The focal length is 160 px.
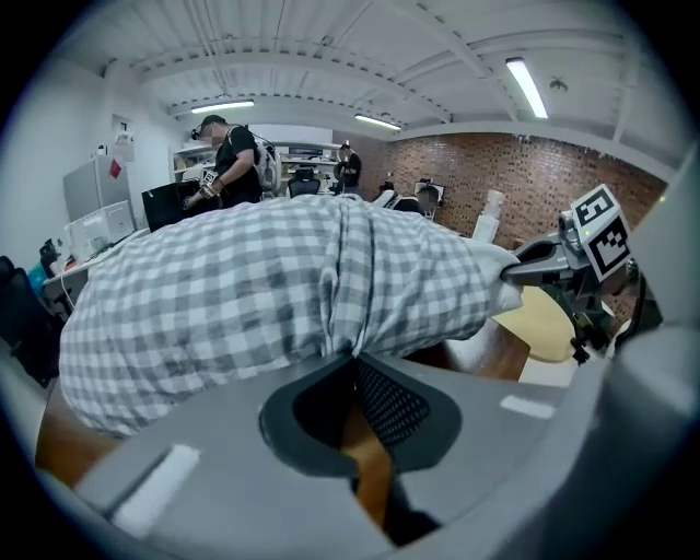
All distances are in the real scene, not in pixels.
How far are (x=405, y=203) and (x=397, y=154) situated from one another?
12.162 feet

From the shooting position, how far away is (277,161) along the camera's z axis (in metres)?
1.011

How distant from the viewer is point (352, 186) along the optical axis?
2.721 meters

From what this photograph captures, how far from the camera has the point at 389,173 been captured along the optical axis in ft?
14.204

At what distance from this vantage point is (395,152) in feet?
13.249

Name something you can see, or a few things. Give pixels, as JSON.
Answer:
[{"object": "checked pillowcase", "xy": [241, 295]}]

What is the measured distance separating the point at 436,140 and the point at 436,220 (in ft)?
6.211

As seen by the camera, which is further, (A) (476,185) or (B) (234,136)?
(A) (476,185)

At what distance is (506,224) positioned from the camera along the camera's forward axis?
2163 millimetres

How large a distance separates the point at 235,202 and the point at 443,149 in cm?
400.3

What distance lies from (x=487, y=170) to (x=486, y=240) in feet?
4.528

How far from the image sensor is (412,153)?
11.723ft

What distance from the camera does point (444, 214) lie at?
10.383 feet

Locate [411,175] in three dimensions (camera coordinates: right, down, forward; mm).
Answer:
(1412, -2454, 3718)

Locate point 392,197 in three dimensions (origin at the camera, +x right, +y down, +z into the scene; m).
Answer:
(0.345, -0.715, 1.471)

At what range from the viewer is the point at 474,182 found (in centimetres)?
252.5
